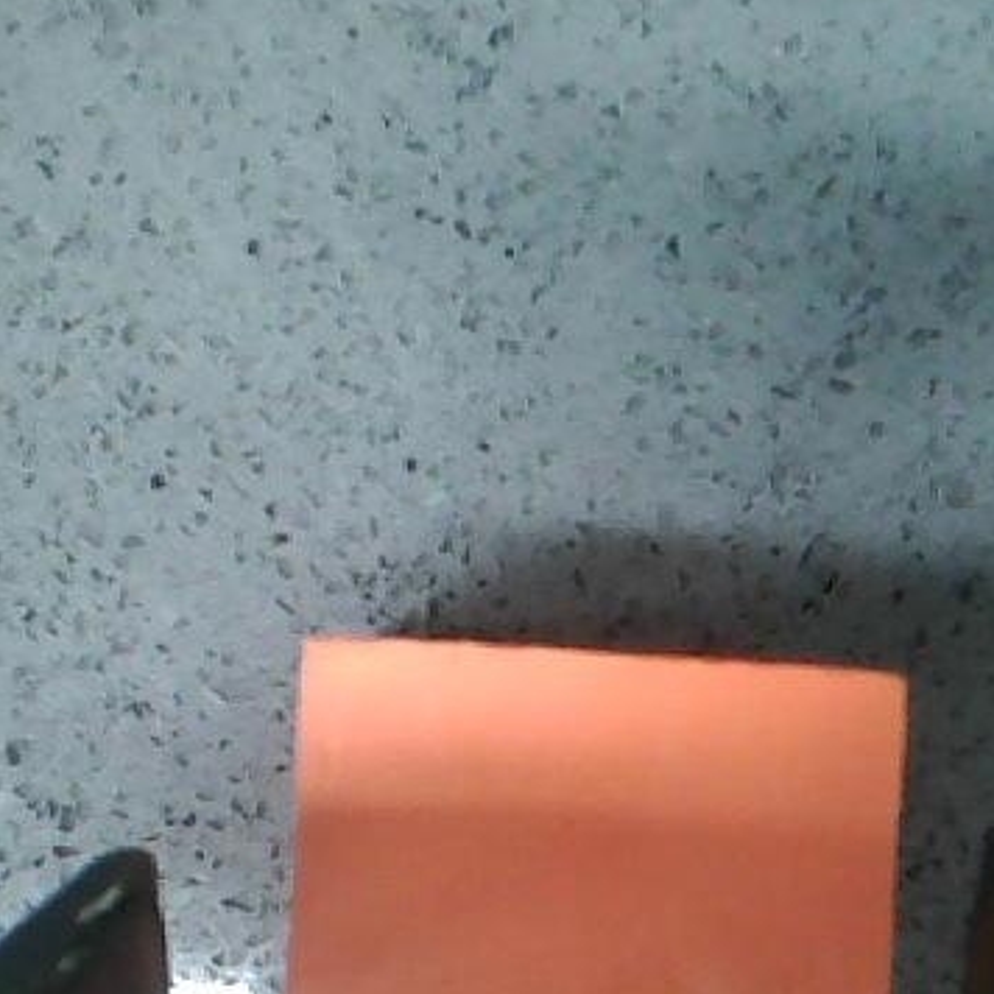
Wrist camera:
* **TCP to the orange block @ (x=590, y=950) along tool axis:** 0.5 inches
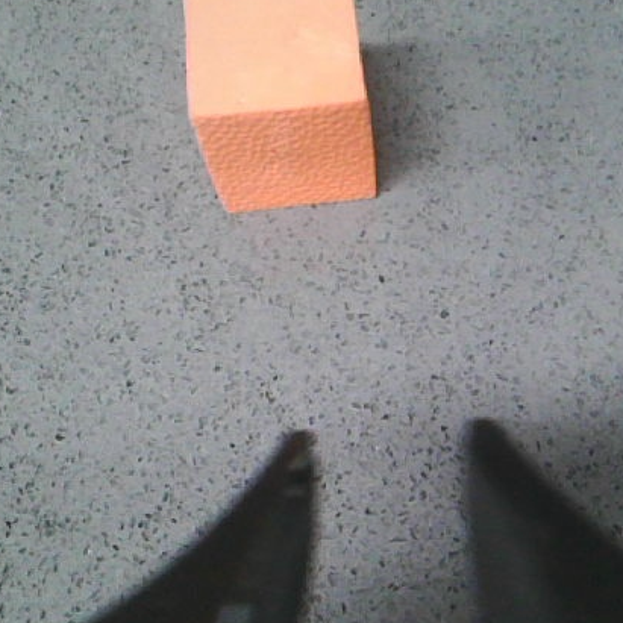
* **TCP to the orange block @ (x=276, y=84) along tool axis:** 6.0 inches
